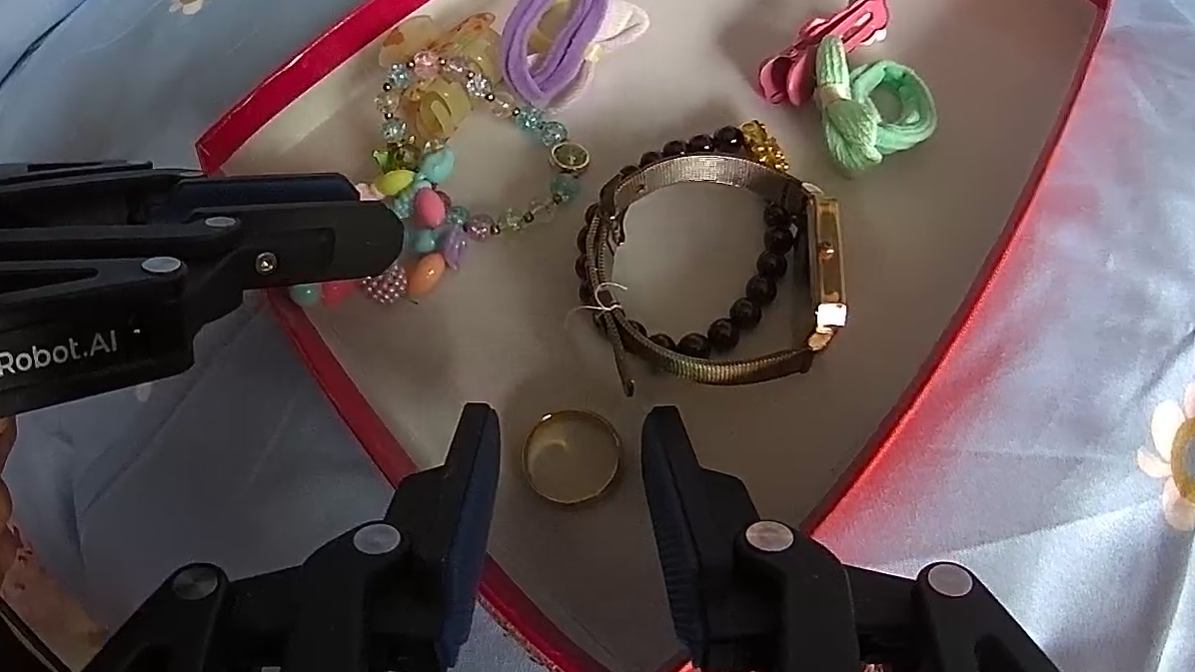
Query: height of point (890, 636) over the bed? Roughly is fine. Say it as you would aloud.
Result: Forty-eight millimetres
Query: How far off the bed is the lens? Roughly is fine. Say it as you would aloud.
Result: One hundred thirty millimetres
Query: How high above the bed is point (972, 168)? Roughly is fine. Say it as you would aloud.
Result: Zero millimetres
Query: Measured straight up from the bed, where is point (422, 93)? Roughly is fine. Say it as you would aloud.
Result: Twenty-three millimetres
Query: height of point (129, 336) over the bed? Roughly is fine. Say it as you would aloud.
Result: Seventy-three millimetres
